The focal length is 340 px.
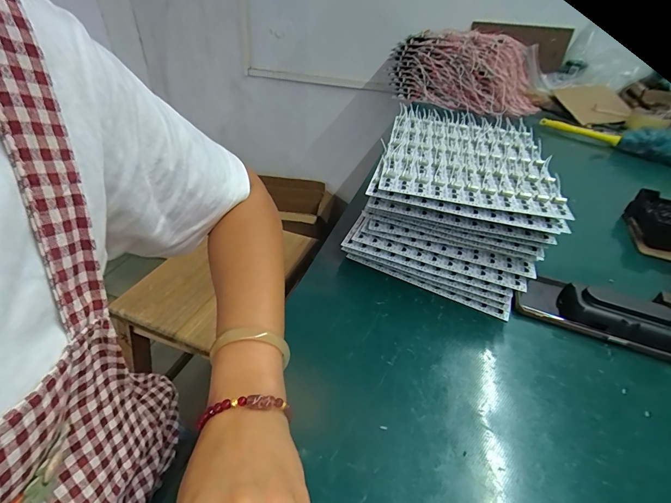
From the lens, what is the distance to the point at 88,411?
220mm

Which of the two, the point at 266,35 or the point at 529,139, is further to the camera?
the point at 266,35

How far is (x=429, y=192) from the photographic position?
1.226 feet

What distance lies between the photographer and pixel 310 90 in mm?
1376

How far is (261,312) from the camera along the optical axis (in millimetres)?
281

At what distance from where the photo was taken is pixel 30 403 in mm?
161

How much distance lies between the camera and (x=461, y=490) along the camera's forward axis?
24.7cm

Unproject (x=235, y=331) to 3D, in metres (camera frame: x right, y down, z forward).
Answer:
(-0.077, 0.062, 0.266)

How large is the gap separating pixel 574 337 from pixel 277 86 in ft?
4.605

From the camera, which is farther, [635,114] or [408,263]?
[635,114]

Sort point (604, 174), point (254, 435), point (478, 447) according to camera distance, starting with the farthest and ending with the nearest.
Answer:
point (604, 174), point (478, 447), point (254, 435)

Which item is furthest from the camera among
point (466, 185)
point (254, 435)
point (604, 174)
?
point (604, 174)

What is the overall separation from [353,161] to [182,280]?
3.177ft

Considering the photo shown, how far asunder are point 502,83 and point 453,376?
0.950 metres

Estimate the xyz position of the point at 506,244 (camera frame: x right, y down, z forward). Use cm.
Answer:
(18.4, -0.7, 37.2)

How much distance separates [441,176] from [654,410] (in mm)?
296

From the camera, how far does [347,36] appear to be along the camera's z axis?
1163 mm

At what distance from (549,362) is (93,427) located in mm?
388

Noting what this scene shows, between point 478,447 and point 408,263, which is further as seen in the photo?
point 408,263

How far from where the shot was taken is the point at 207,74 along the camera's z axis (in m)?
1.486

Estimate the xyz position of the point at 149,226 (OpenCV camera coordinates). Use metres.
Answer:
(-0.144, -0.020, 0.267)

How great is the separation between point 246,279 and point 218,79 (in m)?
1.481

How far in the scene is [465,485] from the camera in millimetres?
249
